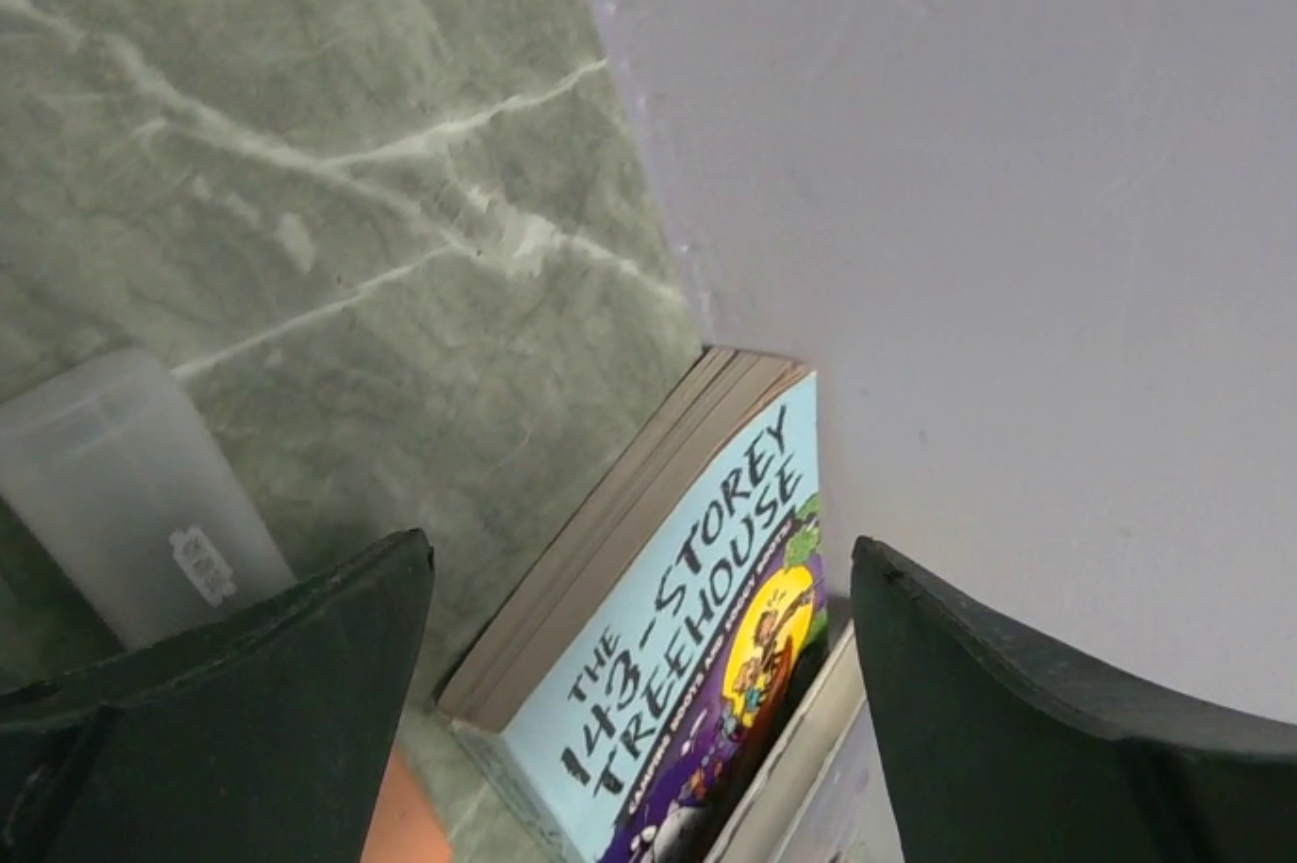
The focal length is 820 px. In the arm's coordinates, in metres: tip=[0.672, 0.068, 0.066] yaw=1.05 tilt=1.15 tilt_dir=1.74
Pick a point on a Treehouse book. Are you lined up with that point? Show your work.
Treehouse book: pixel (683, 643)
Spot straight below the gripper: (461, 511)
Offset right in the picture ≈ 0.057 m
Offset up in the picture ≈ -0.051 m
Picture right, in the arm's axes = (cos(yaw), sin(yaw)) = (cos(1.05), sin(1.05)) = (0.498, 0.867)
Picture up, in the arm's axes = (-sin(yaw), cos(yaw)) = (-0.867, 0.498)
Move = offset right × picture right + offset up × picture up = 0.057 × (0.498, 0.867) + (-0.051) × (-0.867, 0.498) = (0.073, 0.024) m
New position = tip + move = (0.672, 0.068) + (0.073, 0.024) = (0.745, 0.092) m
Distance to move = √(0.073² + 0.024²) = 0.077 m
Lined up (within 0.02 m)? 0.077 ≥ 0.02, so no
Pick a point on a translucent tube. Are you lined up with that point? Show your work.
Translucent tube: pixel (125, 490)
Spot straight below the gripper: (461, 511)
Offset right in the picture ≈ -0.066 m
Offset up in the picture ≈ 0.022 m
Picture right, in the arm's axes = (cos(yaw), sin(yaw)) = (cos(1.05), sin(1.05)) = (0.498, 0.867)
Picture up, in the arm's axes = (-sin(yaw), cos(yaw)) = (-0.867, 0.498)
Move = offset right × picture right + offset up × picture up = -0.066 × (0.498, 0.867) + 0.022 × (-0.867, 0.498) = (-0.052, -0.046) m
New position = tip + move = (0.672, 0.068) + (-0.052, -0.046) = (0.620, 0.022) m
Distance to move = √((-0.052)² + (-0.046)²) = 0.069 m
Lined up (within 0.02 m)? 0.069 ≥ 0.02, so no
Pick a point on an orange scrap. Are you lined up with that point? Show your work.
Orange scrap: pixel (408, 848)
Spot straight below the gripper: (461, 511)
Offset right in the picture ≈ -0.029 m
Offset up in the picture ≈ -0.059 m
Picture right, in the arm's axes = (cos(yaw), sin(yaw)) = (cos(1.05), sin(1.05)) = (0.498, 0.867)
Picture up, in the arm's axes = (-sin(yaw), cos(yaw)) = (-0.867, 0.498)
Move = offset right × picture right + offset up × picture up = -0.029 × (0.498, 0.867) + (-0.059) × (-0.867, 0.498) = (0.037, -0.055) m
New position = tip + move = (0.672, 0.068) + (0.037, -0.055) = (0.709, 0.013) m
Distance to move = √(0.037² + (-0.055)²) = 0.066 m
Lined up (within 0.02 m)? 0.066 ≥ 0.02, so no
